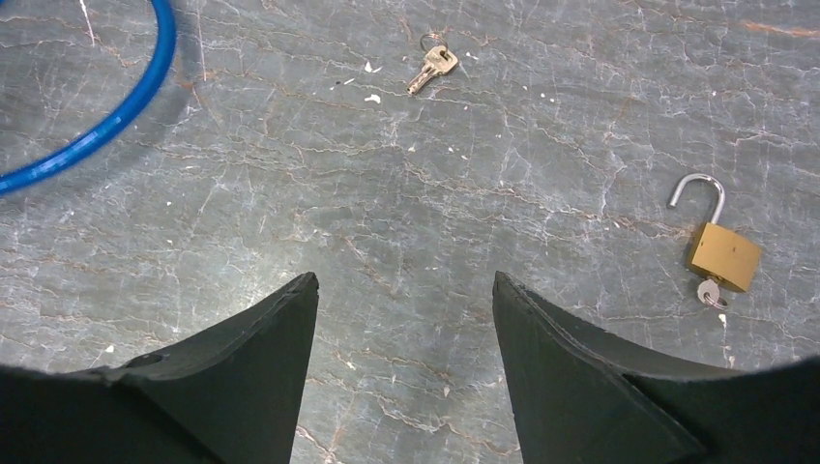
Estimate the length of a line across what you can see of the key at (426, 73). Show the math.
Physical size ~ 4.3 cm
Edge pixels: (408, 92), (449, 51)
Apparent size = sqrt((449 - 408)**2 + (92 - 51)**2) = 58 px
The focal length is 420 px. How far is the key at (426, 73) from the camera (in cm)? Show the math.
Distance = focal length * physical size / apparent size = 420 * 4.3 / 58 = 31.1 cm
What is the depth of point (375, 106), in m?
0.289
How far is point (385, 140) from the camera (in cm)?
28.4
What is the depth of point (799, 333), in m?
0.256
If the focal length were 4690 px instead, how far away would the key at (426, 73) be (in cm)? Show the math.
Distance = focal length * physical size / apparent size = 4690 * 4.3 / 58 = 347.7 cm
